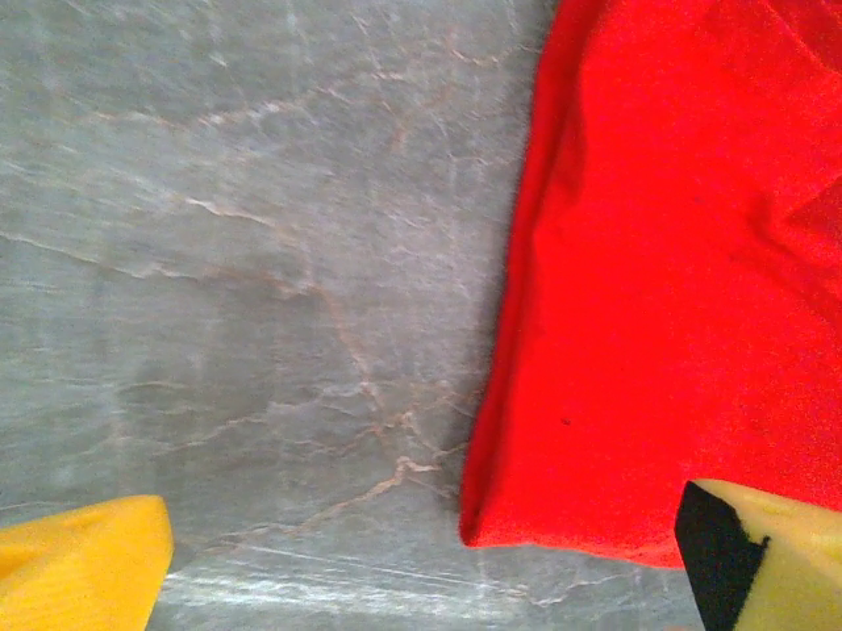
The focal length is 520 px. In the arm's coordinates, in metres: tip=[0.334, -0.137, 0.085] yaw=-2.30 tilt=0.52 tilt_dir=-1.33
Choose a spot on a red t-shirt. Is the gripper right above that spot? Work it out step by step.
Red t-shirt: at (658, 263)
Where the gripper would land: (353, 421)
Offset right in the image ~ 0.103 m
Offset up in the image ~ 0.049 m
Image right, in the arm's axes = (cos(yaw), sin(yaw)) = (cos(-2.30), sin(-2.30)) = (-0.666, -0.746)
Image up, in the arm's axes = (-sin(yaw), cos(yaw)) = (0.746, -0.666)
Move = offset right * image right + offset up * image up = 0.103 * (-0.666, -0.746) + 0.049 * (0.746, -0.666) = (-0.032, -0.109) m
Target = tip + move = (0.334, -0.137) + (-0.032, -0.109) = (0.302, -0.246) m
Length of the move = sqrt((-0.032)**2 + (-0.109)**2) = 0.114 m
Lined up (within 0.02 m)? 0.114 >= 0.02, so no
